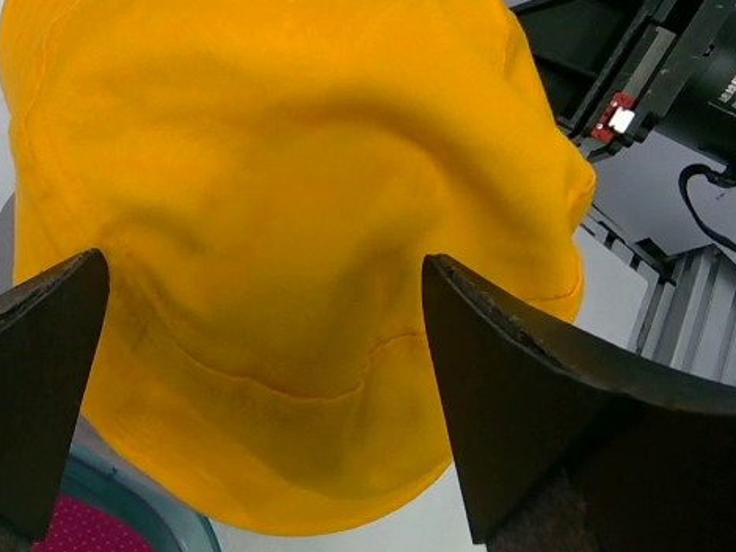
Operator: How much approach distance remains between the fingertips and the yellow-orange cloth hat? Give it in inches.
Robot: about 1.1 inches
